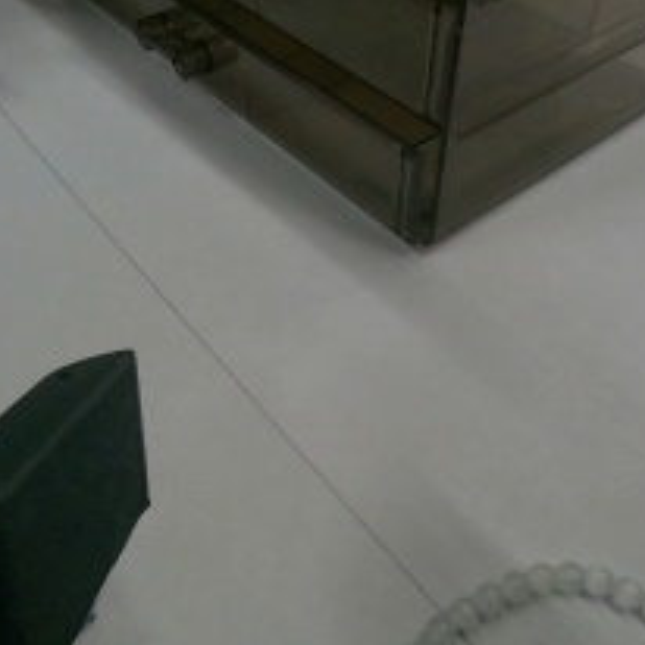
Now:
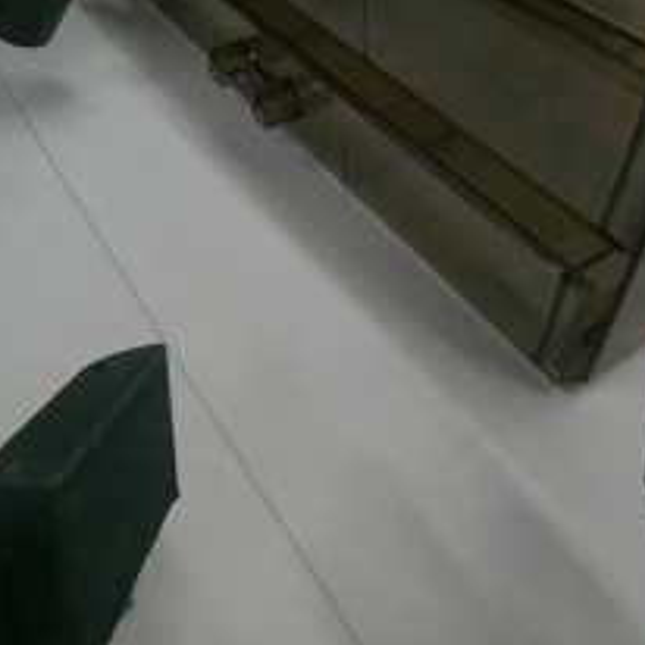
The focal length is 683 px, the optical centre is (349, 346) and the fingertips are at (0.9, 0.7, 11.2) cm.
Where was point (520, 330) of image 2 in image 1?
[385, 212]
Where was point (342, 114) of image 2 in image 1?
[246, 62]
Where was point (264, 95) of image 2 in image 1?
[182, 52]
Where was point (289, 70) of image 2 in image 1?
[203, 33]
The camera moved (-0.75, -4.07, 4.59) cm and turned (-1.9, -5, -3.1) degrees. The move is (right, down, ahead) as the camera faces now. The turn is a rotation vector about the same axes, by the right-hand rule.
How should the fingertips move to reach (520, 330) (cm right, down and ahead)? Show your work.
In image 1: (385, 212)
Lens distortion: small
With the camera's turn undone = (385, 212) rotated by (1.9, 5, 3.1) degrees = (454, 191)
Shift in y = 191 − 330 = -139 px
Pixels from centre = 191 − 346 = -155 px
Depth = (focal length × move down − pixels from centre × move ahead) / shift = (683 × (-4.07) − (-155) × 4.59) / (-139) = (-2779.81 − (-711.45)) / (-139) = -2068.36 / (-139) = 14.9 cm
Right of the camera = (x − centre x) × depth / focal length = (520 − 349) × 14.9 / 683 = 3.7 cm
Down from the camera = (y − centre y) × depth / focal length = (330 − 346) × 14.9 / 683 = -0.3 cm
From the fingertips = (right, down, depth) − fingertips = (3.7, -0.3, 14.9) − (0.9, 0.7, 11.2) = (2.8, -1.0, 3.7) cm
If I closed now, would that point be between the fingertips? no
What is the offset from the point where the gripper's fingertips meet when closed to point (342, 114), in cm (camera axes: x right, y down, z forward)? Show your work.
In image 1: (246, 62)
Lens distortion: small
With the camera's turn undone = (246, 62) rotated by (1.9, 5, 3.1) degrees = (321, 34)
Shift in y = 34 − 114 = -80 px
Pixels from centre = 34 − 346 = -312 px
Depth = (focal length × move down − pixels from centre × move ahead) / shift = (683 × (-4.07) − (-312) × 4.59) / (-80) = (-2779.81 − (-1432.08)) / (-80) = -1347.73 / (-80) = 16.8 cm
Right of the camera = (x − centre x) × depth / focal length = (342 − 349) × 16.8 / 683 = -0.2 cm
Down from the camera = (y − centre y) × depth / focal length = (114 − 346) × 16.8 / 683 = -5.7 cm
From the fingertips = (right, down, depth) − fingertips = (-0.2, -5.7, 16.8) − (0.9, 0.7, 11.2) = (-1.1, -6.4, 5.6) cm
If I closed now, would that point be between the fingertips? no
